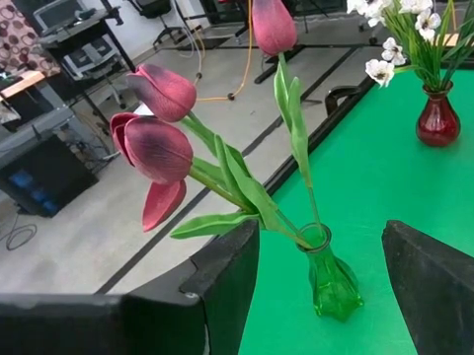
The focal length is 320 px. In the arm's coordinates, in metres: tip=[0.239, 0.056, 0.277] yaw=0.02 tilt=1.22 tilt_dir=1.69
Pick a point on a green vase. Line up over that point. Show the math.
Green vase: at (331, 281)
Going straight down, the gripper lands: below the image
Offset right in the image: about -0.019 m
Offset up in the image: about 0.117 m
Image right, in the arm's axes = (cos(yaw), sin(yaw)) = (cos(0.02), sin(0.02)) = (1.000, 0.020)
Image up, in the arm's axes = (-sin(yaw), cos(yaw)) = (-0.020, 1.000)
Move = offset right * image right + offset up * image up = -0.019 * (1.000, 0.020) + 0.117 * (-0.020, 1.000) = (-0.021, 0.117) m
New position = tip + move = (0.239, 0.056) + (-0.021, 0.117) = (0.218, 0.173) m
Distance to move = sqrt((-0.021)^2 + 0.117^2) = 0.119 m
Lined up before the move (within 0.02 m)? 0.119 >= 0.02, so no
